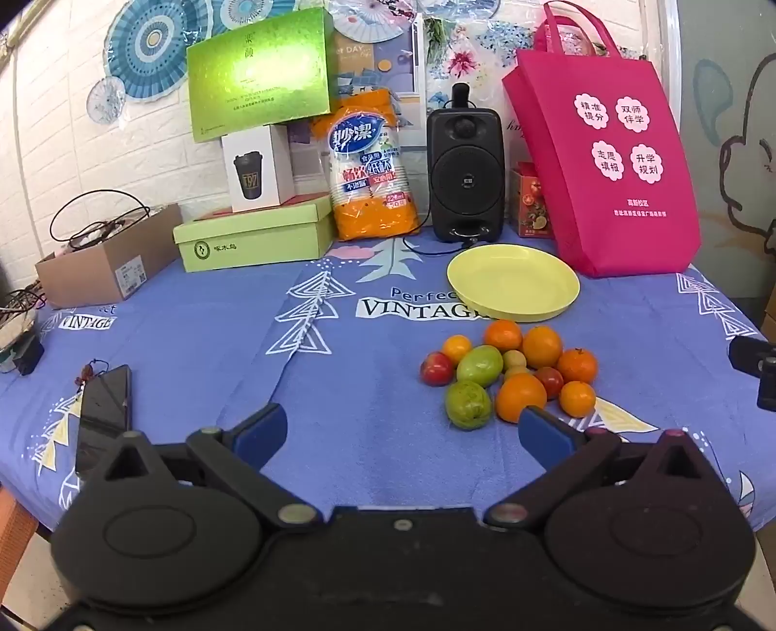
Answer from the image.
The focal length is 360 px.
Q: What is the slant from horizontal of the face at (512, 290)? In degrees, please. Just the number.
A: 1
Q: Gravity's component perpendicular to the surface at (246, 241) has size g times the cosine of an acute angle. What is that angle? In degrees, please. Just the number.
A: 84
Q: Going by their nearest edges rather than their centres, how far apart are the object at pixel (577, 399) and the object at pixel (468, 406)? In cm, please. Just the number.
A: 6.2
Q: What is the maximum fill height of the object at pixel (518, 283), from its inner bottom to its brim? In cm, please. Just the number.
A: 1.7
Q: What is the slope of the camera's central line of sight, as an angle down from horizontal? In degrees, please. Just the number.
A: 34
